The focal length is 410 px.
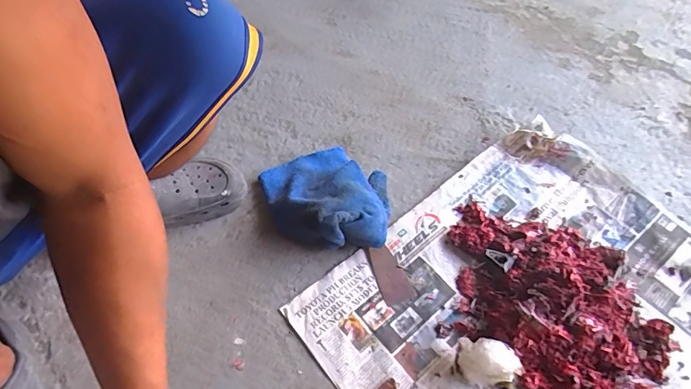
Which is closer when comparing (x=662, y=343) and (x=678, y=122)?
(x=662, y=343)

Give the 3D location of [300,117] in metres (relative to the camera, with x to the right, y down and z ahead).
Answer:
(-0.091, -0.156, 0.834)

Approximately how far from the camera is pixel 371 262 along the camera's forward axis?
67.2 centimetres

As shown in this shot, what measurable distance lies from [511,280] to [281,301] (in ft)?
1.175

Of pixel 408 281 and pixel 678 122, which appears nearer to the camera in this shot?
pixel 408 281

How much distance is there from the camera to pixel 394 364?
589 mm

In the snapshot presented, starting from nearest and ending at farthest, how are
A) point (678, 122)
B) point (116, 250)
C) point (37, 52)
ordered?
1. point (37, 52)
2. point (116, 250)
3. point (678, 122)

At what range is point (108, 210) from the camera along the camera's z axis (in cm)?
30.2

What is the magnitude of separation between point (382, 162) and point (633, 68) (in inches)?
27.54

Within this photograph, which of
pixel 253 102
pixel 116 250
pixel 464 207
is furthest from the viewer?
pixel 253 102

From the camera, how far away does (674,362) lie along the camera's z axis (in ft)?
2.051

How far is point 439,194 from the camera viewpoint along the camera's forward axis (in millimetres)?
751

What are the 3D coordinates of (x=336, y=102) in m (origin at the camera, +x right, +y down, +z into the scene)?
(-0.020, -0.191, 0.861)

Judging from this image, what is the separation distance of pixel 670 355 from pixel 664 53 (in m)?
0.808

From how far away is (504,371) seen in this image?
54.0 centimetres

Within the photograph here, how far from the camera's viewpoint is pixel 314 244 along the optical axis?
680 mm

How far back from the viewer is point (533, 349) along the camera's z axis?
574mm

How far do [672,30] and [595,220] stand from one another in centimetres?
73.8

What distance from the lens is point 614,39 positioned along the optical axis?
1072 millimetres

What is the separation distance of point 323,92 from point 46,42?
694mm

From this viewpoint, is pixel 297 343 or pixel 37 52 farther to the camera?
pixel 297 343

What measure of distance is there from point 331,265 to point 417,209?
18.6 centimetres

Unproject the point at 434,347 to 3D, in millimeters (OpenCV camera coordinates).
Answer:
(129, 225, 606)
